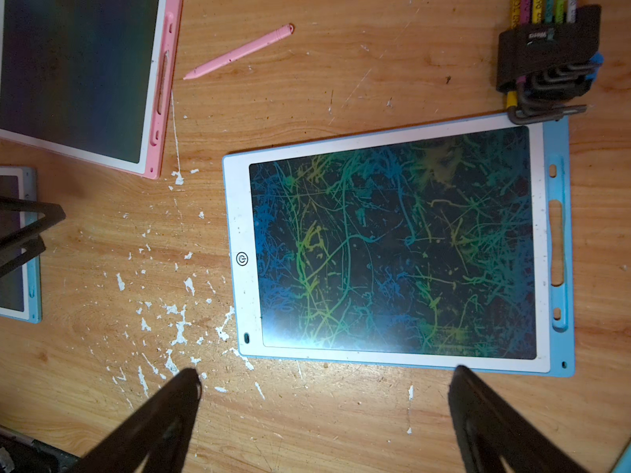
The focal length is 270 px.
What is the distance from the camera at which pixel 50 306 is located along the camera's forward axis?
1.192 feet

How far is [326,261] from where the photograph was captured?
243mm

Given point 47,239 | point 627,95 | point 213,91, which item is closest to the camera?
point 627,95

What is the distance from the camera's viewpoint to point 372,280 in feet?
0.759

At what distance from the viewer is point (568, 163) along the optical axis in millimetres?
183

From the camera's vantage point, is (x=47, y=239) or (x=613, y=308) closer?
(x=613, y=308)

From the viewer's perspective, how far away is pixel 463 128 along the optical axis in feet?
0.658

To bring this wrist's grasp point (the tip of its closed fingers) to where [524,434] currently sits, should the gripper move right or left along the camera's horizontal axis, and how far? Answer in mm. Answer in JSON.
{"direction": "right", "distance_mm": 47}

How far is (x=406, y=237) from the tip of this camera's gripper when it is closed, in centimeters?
15.2

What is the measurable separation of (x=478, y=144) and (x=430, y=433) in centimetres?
22.9

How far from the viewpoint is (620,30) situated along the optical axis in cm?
17.0

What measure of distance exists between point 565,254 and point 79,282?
1.657 feet

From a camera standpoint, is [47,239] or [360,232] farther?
[47,239]

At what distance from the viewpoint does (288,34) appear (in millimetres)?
239

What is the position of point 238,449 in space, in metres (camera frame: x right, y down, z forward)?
(-0.081, 0.211, 0.289)

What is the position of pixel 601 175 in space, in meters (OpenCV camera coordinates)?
(0.204, -0.040, 0.179)

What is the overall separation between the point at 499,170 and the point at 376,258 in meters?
0.114

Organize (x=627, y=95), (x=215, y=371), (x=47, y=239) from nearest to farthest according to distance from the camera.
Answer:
(x=627, y=95) → (x=215, y=371) → (x=47, y=239)

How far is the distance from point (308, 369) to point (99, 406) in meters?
0.290

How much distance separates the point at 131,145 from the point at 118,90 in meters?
0.060

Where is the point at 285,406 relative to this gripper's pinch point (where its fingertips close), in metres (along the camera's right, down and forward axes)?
(-0.034, 0.109, 0.173)

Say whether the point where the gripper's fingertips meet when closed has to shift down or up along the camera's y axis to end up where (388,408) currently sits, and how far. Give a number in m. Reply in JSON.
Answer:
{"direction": "down", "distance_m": 0.095}

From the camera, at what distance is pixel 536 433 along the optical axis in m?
0.064

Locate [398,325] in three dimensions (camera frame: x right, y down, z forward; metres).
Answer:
(0.073, 0.071, 0.227)

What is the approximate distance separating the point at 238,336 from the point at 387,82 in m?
0.260

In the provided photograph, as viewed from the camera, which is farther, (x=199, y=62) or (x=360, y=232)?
(x=199, y=62)

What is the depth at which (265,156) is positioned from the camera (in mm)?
253
